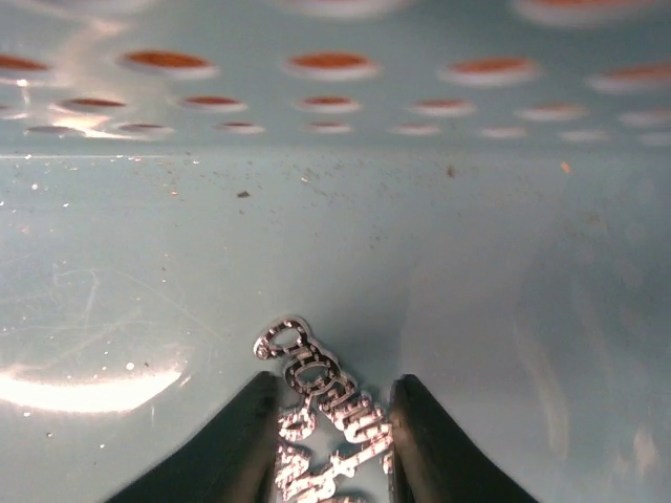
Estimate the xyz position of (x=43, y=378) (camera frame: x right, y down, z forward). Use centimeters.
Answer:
(-7.1, 3.2, 9.9)

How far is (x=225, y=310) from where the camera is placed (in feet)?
0.319

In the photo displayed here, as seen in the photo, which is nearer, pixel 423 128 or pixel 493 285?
pixel 423 128

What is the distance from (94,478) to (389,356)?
0.083 m

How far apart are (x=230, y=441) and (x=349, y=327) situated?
43mm

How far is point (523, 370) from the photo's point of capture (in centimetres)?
10.3

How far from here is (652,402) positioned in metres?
0.106

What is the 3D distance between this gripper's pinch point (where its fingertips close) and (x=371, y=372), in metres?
0.010

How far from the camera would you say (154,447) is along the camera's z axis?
4.09 inches

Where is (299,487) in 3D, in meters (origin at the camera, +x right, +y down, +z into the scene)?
(-0.009, 0.062, 0.107)

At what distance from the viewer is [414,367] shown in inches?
4.00

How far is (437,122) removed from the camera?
0.065 metres

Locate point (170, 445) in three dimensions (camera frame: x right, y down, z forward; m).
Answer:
(-0.042, 0.050, 0.104)

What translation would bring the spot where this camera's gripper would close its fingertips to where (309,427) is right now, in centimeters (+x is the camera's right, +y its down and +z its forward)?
(-0.8, 1.2, 0.8)

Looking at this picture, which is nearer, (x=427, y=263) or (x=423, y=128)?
(x=423, y=128)

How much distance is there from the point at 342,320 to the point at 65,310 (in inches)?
2.58

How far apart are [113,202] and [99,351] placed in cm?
3.7

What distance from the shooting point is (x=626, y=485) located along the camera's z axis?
0.363 feet

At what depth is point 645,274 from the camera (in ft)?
0.323

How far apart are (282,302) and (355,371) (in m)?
0.025

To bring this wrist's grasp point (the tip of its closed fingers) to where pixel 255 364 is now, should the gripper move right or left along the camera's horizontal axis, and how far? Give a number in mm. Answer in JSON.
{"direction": "left", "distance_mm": 21}

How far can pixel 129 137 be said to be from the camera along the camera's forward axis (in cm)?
8.1

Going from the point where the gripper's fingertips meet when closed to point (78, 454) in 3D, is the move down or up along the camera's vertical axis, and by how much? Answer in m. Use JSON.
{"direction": "down", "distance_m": 0.020}

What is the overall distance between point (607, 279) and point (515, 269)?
23mm

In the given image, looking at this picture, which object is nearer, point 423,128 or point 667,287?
point 423,128
